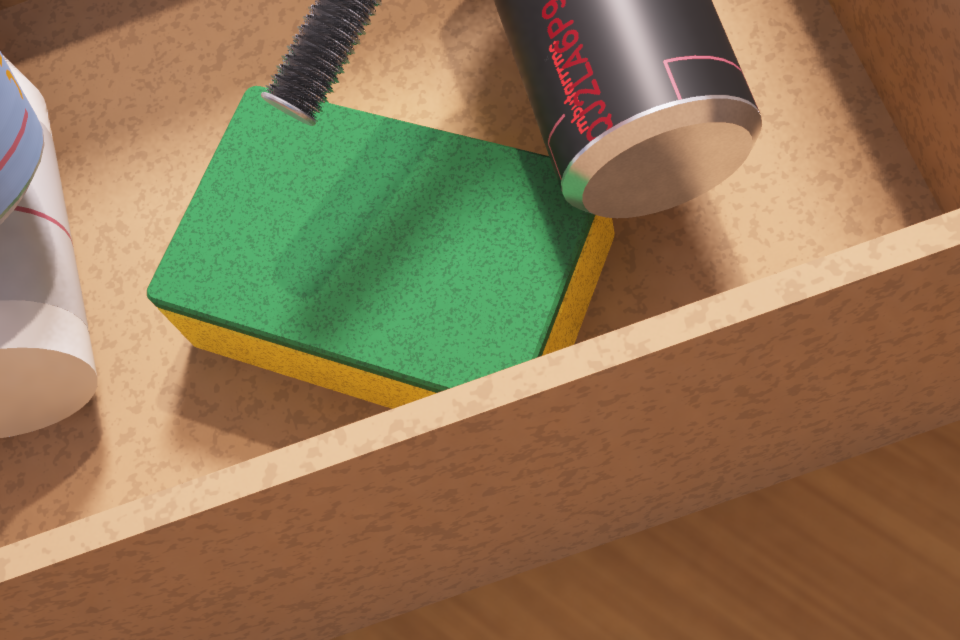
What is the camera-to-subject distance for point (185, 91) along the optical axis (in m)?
0.443

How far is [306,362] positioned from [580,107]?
0.108 meters

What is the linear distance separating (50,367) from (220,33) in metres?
0.140

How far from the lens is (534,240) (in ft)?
1.170

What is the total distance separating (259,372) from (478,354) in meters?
0.083

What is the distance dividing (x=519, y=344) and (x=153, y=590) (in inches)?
4.44

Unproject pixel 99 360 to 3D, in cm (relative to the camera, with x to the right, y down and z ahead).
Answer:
(-11.7, 1.2, 40.7)

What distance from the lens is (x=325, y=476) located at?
10.14 inches

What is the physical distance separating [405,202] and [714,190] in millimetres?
94

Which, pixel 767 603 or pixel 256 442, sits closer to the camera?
pixel 767 603

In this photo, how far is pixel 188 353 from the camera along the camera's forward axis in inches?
15.85

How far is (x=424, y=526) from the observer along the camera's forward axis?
30.2 cm

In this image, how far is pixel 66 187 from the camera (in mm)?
435

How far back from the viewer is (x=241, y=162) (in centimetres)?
38.3

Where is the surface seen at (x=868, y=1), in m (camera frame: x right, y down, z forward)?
(0.111, -0.091, 0.377)

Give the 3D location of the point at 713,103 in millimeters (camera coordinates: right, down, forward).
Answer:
(55, -51, 314)

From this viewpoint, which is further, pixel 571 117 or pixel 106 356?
pixel 106 356

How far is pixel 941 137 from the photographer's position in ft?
1.175

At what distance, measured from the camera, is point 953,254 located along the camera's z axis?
0.830ft

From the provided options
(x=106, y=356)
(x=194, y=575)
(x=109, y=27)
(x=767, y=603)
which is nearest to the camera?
(x=194, y=575)

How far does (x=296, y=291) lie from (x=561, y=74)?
95 mm

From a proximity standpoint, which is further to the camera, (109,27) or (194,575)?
(109,27)

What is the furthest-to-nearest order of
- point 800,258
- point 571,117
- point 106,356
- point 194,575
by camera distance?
point 106,356 → point 800,258 → point 571,117 → point 194,575
